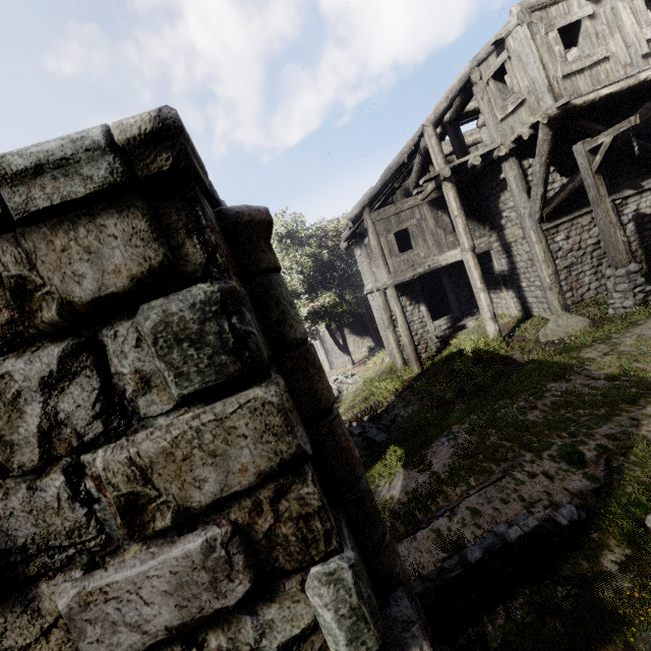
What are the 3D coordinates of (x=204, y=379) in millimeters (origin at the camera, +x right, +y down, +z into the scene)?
(-688, 311, 1857)

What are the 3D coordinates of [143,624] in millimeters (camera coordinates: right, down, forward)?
(-1040, 1711, 1865)

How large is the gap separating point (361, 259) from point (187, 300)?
55.8 feet

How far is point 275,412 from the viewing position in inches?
76.4

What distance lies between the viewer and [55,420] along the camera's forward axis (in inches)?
72.4

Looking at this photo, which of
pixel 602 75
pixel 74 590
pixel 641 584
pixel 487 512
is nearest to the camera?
pixel 74 590

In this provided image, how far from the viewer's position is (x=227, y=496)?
6.27 ft

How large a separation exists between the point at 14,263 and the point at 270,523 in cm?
203

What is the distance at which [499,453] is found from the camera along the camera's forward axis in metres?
6.09

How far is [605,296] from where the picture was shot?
10.6 m

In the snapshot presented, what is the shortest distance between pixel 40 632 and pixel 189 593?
869mm

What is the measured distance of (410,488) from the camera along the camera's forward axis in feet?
21.5

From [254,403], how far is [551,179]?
13.3 metres

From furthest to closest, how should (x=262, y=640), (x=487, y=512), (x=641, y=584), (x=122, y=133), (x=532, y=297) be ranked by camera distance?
(x=532, y=297) → (x=487, y=512) → (x=641, y=584) → (x=262, y=640) → (x=122, y=133)

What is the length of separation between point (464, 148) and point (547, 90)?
15.5 ft

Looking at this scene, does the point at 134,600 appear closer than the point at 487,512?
Yes

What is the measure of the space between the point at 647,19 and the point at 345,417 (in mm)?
15312

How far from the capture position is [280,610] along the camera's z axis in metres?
2.02

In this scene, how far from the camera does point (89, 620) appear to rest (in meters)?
1.83

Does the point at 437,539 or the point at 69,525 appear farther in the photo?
the point at 437,539

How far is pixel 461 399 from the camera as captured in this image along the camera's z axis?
9547 mm

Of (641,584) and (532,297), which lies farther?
(532,297)

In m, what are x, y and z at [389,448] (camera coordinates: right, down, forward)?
(1.81, 3.49, 9.28)
